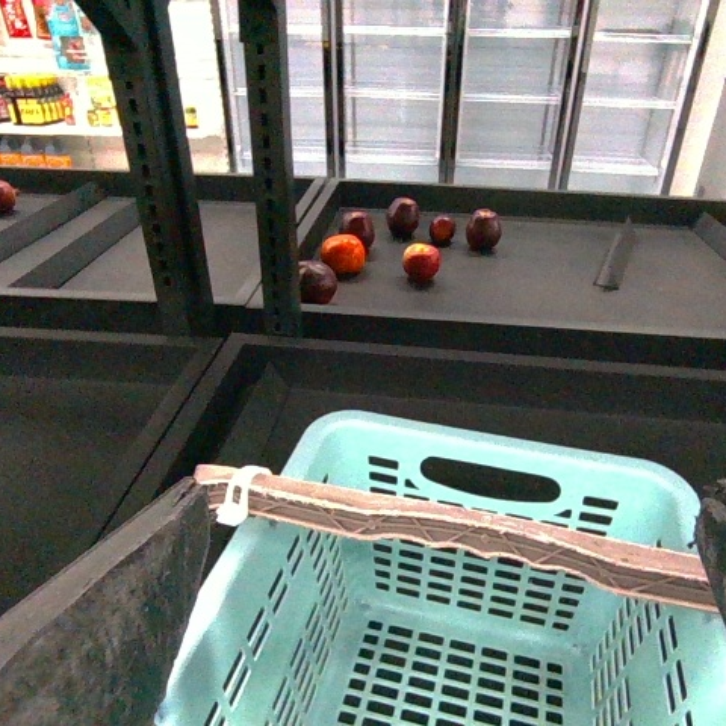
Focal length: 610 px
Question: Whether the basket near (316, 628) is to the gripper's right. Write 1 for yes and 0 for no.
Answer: 0

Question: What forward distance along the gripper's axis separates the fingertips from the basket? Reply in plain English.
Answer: The gripper's remaining advance to be level with the basket is 23 centimeters.

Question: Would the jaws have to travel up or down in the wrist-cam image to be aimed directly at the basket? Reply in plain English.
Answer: For the fingers to point right at the basket, the wrist-cam view says move down.

